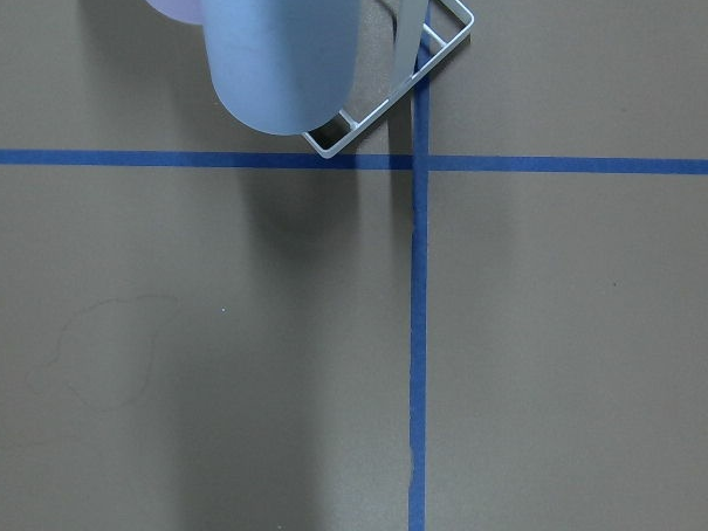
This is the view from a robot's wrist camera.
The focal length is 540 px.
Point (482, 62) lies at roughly 35.9 cm from the camera.
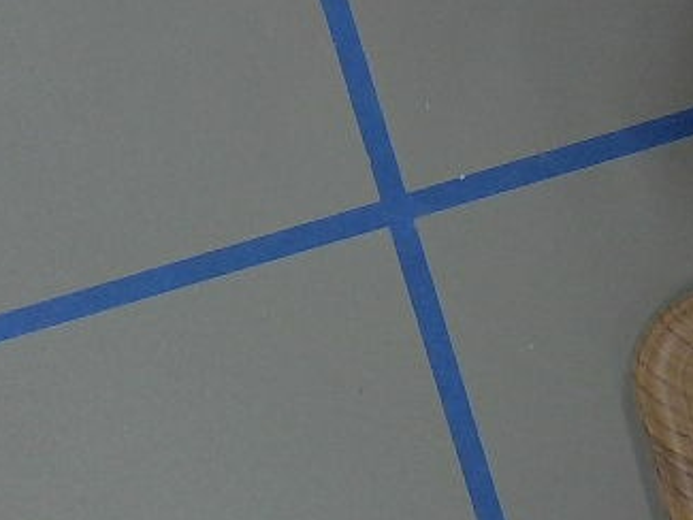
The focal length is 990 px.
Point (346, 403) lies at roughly 37.6 cm from the camera.
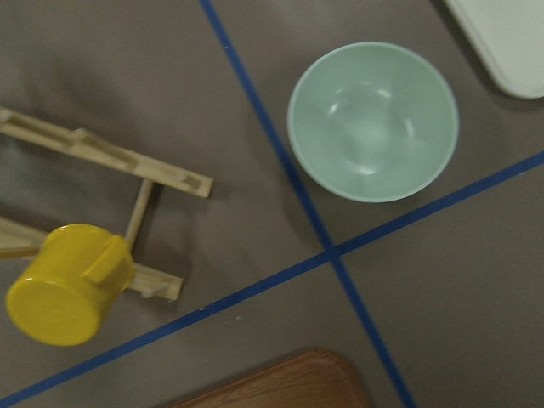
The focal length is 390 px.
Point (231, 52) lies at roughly 39.3 cm from the camera.
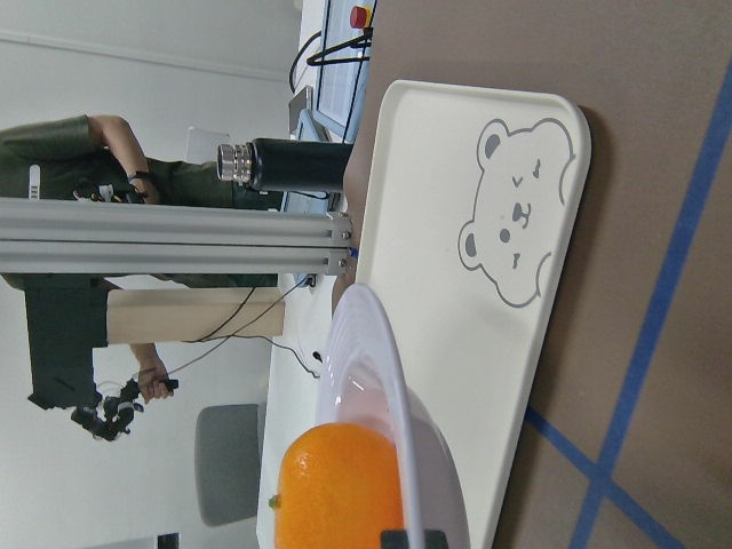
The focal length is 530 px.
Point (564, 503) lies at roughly 29.9 cm from the camera.
